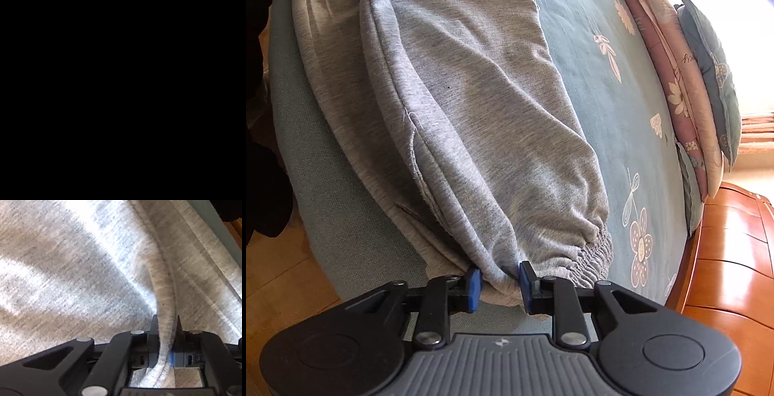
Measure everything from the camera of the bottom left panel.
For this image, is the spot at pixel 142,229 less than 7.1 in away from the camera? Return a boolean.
true
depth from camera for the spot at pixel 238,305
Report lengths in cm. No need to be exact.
approximately 17 cm
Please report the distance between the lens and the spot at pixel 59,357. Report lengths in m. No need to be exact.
approximately 0.09 m
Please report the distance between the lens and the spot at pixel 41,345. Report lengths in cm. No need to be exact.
approximately 17 cm
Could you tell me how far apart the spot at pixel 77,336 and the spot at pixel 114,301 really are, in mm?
approximately 36 mm
